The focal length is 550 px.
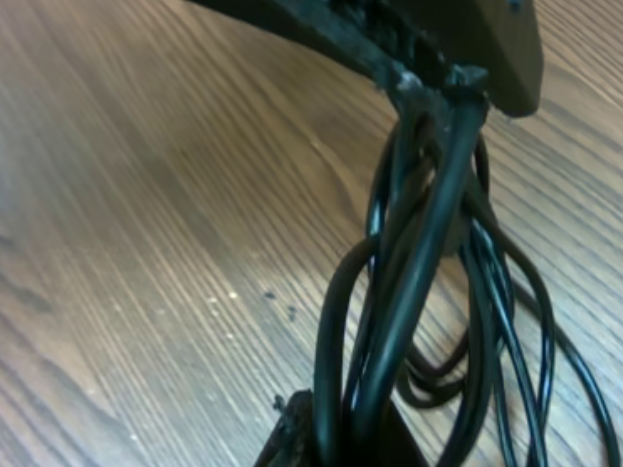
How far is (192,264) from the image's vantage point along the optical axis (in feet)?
0.94

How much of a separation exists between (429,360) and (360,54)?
198 mm

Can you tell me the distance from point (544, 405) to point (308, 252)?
129 mm

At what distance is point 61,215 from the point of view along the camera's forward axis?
1.025ft

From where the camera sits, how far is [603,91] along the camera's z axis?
26.0cm

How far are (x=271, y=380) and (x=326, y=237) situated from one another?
73 millimetres

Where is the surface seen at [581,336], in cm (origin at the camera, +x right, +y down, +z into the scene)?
(12.0, 4.6, 23.2)

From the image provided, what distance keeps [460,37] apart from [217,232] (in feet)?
0.77

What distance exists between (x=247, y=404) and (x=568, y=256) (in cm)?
16.4

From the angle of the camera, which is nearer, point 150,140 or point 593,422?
point 593,422

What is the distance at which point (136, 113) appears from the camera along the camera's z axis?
1.049 ft

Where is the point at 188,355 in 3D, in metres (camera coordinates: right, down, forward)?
(-0.059, 0.059, 0.273)

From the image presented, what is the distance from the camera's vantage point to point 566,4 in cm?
27.7

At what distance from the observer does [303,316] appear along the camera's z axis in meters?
0.27

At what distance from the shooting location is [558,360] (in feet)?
0.76

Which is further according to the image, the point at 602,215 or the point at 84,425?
the point at 84,425

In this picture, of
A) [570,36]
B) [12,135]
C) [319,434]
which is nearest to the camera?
[319,434]

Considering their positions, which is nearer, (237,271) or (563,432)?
(563,432)

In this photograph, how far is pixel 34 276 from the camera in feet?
1.00

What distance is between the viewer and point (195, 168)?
0.987ft

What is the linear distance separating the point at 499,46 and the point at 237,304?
8.77 inches

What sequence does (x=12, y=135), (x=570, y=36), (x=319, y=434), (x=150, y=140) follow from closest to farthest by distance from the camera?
(x=319, y=434) < (x=570, y=36) < (x=150, y=140) < (x=12, y=135)

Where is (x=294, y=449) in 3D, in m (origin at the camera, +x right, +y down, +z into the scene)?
(-0.002, 0.028, 0.072)
